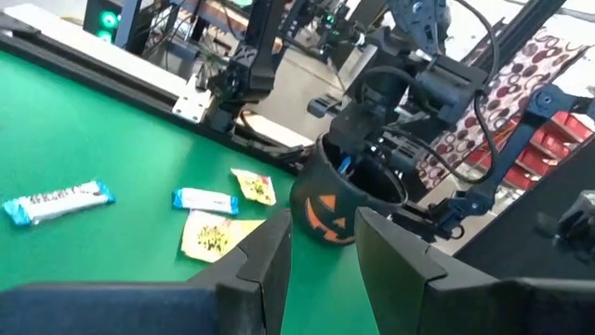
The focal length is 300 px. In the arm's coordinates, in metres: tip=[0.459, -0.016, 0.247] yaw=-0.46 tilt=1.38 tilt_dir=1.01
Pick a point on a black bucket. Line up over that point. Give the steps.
Black bucket: pixel (344, 209)
Where the gripper would land: below the picture
Error right in the picture ~ 0.147 m
Error up in the picture ~ 0.258 m
Picture right, in the arm's axes = (cos(yaw), sin(yaw)) = (cos(-0.46), sin(-0.46)) = (0.896, -0.444)
Picture up, in the arm's axes = (-sin(yaw), cos(yaw)) = (0.444, 0.896)
Move = error right * picture right + error up * picture up = 0.147 * (0.896, -0.444) + 0.258 * (0.444, 0.896) = (0.246, 0.166) m
Target = tip + move = (0.459, -0.016) + (0.246, 0.166) = (0.705, 0.150) m
Length of the move = sqrt(0.246**2 + 0.166**2) = 0.297 m
Lined up already (within 0.02 m)? 0.297 >= 0.02, so no
